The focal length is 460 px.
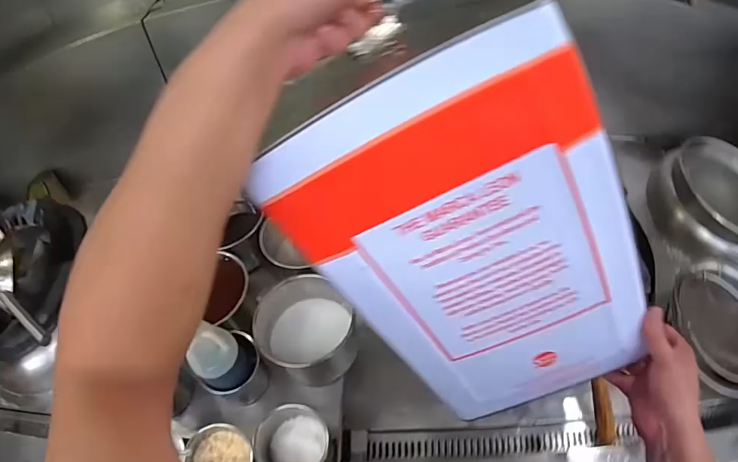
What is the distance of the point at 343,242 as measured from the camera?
0.314 m

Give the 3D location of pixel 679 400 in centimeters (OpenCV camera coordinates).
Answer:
(28.2, 13.9, 32.8)

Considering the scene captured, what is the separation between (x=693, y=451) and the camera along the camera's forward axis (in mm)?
302

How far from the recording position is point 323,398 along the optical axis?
900mm

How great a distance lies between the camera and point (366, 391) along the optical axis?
917 mm

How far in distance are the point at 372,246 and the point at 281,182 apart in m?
0.077

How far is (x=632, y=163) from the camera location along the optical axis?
1169 mm

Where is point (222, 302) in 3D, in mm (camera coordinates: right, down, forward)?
(-256, 119, 774)

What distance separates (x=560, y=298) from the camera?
34.3cm

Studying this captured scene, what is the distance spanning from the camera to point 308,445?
0.678 meters

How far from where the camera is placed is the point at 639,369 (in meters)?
0.405

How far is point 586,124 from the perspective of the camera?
258mm

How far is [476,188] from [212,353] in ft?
1.772

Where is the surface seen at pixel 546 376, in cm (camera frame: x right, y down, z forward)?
(17.3, 13.6, 40.8)
